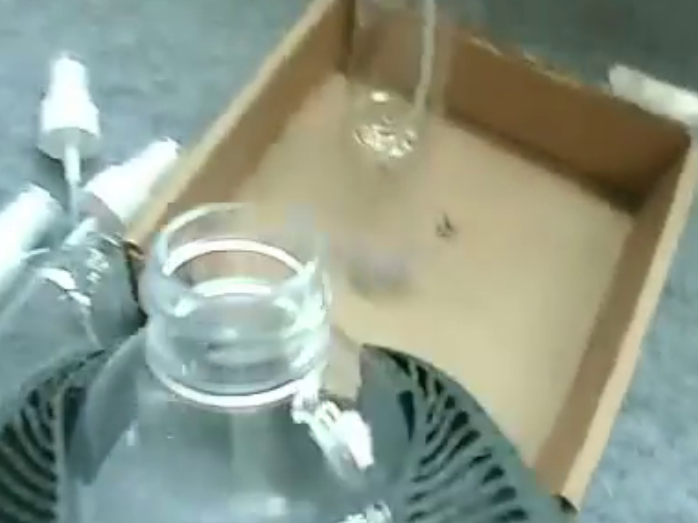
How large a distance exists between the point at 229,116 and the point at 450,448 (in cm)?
21.0

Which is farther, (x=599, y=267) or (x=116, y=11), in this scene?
(x=116, y=11)

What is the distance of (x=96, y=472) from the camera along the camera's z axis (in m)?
0.098

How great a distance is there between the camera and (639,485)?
0.286m

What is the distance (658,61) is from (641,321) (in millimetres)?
171

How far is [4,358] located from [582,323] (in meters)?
0.205

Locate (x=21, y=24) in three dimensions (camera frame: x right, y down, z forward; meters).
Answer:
(-0.145, -0.105, 0.353)

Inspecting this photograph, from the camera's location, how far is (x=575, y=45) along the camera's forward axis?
15.24 inches

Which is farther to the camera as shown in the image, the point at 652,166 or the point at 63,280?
the point at 652,166

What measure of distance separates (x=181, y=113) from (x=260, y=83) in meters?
0.055

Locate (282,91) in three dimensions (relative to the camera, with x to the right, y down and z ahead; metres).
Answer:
(-0.026, -0.066, 0.317)

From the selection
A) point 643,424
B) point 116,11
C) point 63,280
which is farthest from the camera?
point 116,11

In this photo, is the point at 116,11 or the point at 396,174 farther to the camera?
the point at 116,11

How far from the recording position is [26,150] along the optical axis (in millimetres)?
320

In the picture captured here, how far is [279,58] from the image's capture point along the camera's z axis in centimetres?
30.6

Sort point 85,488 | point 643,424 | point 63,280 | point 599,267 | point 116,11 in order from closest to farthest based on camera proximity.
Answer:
point 85,488 < point 63,280 < point 643,424 < point 599,267 < point 116,11

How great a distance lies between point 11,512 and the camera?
8.7 cm

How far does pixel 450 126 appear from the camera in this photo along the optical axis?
0.351m

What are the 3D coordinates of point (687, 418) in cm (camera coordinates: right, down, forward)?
(11.5, 5.3, 30.1)

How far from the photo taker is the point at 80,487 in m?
0.096

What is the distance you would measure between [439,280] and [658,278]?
75 mm

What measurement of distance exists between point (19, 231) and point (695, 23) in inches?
12.63

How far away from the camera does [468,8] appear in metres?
0.277
